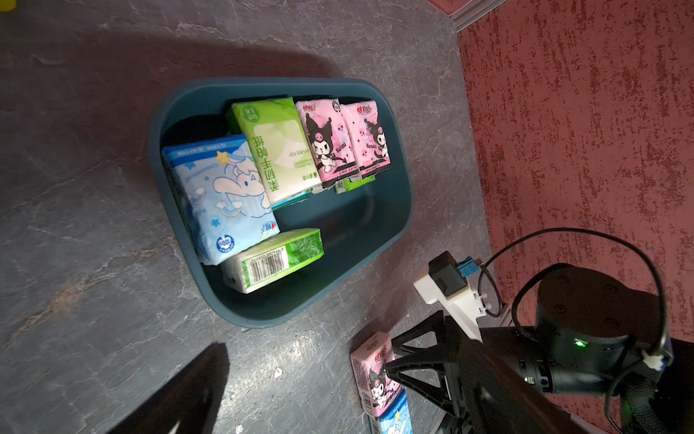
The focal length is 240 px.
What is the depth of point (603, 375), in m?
0.206
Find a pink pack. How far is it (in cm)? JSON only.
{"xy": [319, 112], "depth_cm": 22.1}
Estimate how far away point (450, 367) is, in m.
0.238
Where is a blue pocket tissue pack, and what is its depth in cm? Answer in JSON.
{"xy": [225, 204], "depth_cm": 15.9}
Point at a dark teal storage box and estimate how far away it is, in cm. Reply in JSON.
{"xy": [362, 219], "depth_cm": 32.6}
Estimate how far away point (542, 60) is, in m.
0.540
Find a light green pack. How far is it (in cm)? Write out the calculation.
Pixel: (268, 119)
Opposite edges: (252, 154), (304, 132)
Size in pixels = sqrt((304 - 252)**2 + (154 - 132)**2) = 56 px
True size ~ 4.7 cm
Distance = focal length * true size / size in pixels = 240 * 4.7 / 56 = 20.1 cm
